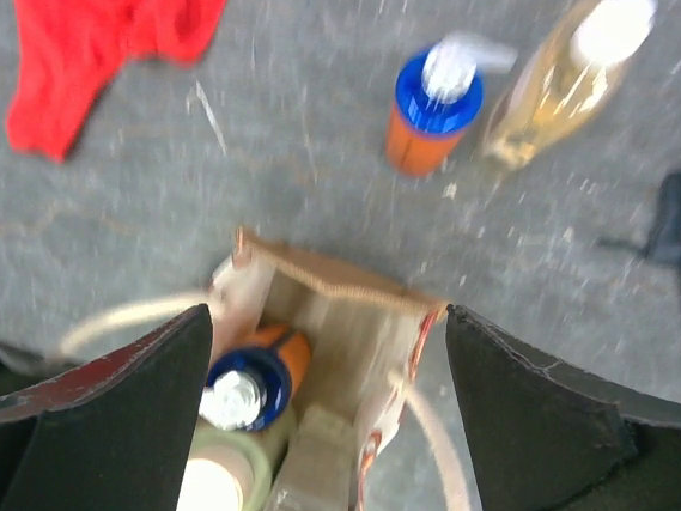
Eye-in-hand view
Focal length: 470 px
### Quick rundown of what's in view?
Two orange pump bottles with blue collars, a clear bottle of yellowish liquid, a red cloth, an open bag with rope-like handles holding a few containers, a dark item at the right edge and the gripper fingers.

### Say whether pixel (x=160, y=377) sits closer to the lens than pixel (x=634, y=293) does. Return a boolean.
true

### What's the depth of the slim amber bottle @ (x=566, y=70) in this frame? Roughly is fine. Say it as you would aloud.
two hundred sixty-eight millimetres

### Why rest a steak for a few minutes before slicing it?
So it keeps its juices

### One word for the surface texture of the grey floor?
Scuffed

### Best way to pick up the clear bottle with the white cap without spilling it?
Grip the body gently, keep upright

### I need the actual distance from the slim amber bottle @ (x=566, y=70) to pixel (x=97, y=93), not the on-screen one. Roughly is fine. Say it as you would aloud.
four hundred two millimetres

